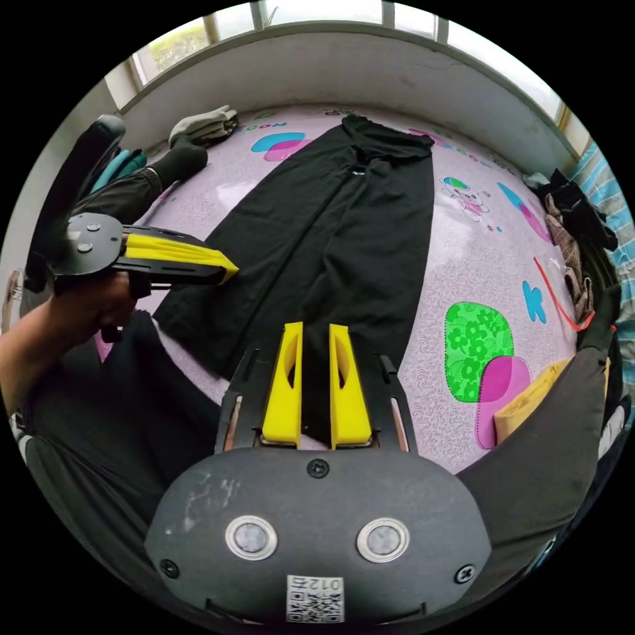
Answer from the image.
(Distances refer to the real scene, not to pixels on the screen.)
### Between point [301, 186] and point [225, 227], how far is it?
~148 millimeters

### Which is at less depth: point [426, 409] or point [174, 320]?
point [426, 409]

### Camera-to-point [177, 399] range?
~167 millimeters

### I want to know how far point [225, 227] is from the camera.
~263 millimeters

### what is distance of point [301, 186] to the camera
~270 millimeters

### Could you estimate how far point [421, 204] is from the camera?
~254 millimeters

